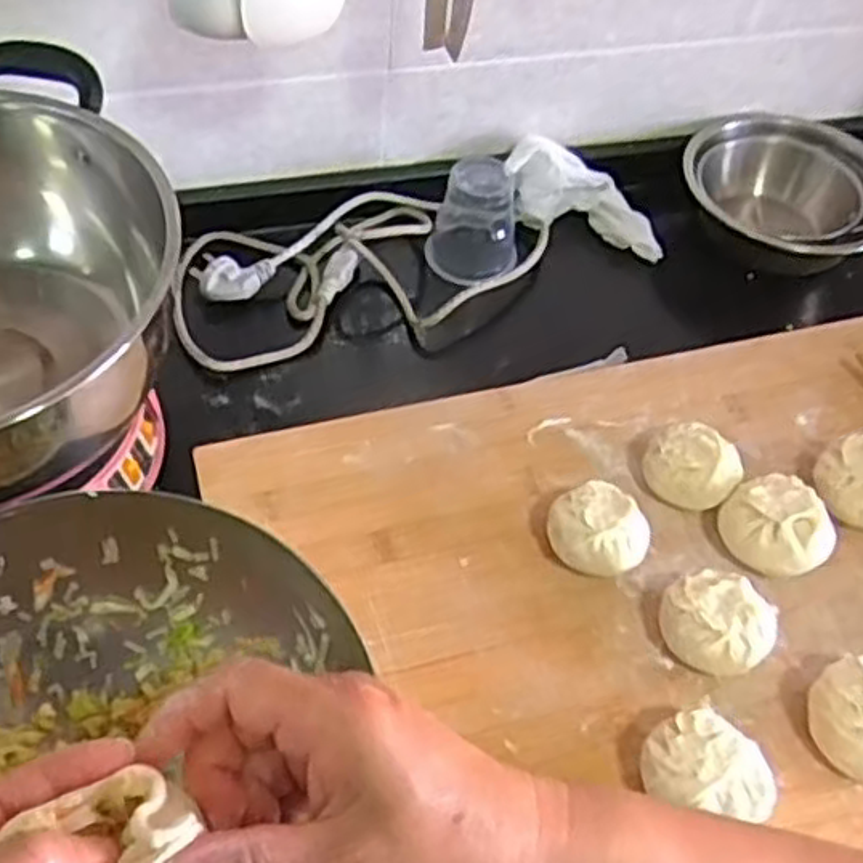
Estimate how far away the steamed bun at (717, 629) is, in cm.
56.7
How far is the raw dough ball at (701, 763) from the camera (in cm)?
51.6
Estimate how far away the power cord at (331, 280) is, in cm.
77.3
